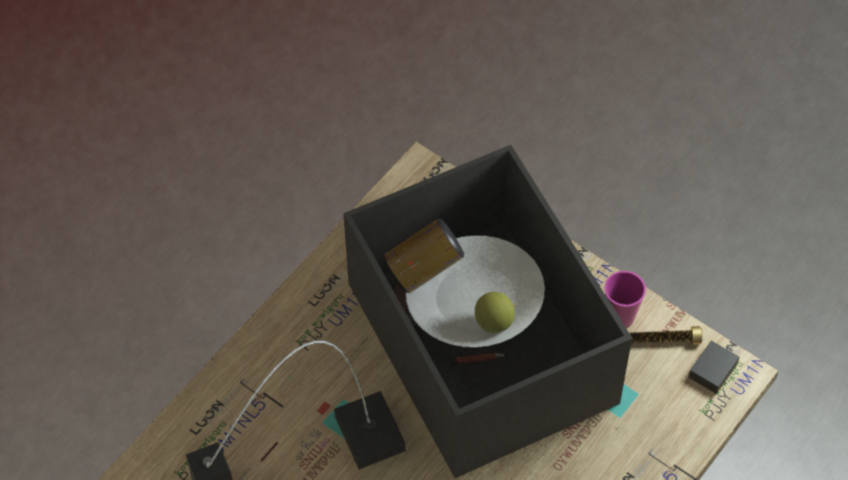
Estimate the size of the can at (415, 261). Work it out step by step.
Actual size ≈ 11.3 cm
Opposite edges: (393, 276), (453, 236)
Size in the image = sqrt((453 - 393)^2 + (276 - 236)^2) = 72 px
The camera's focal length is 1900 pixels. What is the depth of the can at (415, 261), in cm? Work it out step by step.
Distance from the camera = focal length * actual size / size in the image = 1900 * 11.3 / 72 = 298.2 cm
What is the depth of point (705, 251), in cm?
396.2
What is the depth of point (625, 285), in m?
3.13
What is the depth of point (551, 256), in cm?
309.0
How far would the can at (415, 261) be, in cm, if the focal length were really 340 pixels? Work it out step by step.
Distance from the camera = focal length * actual size / size in the image = 340 * 11.3 / 72 = 53.4 cm
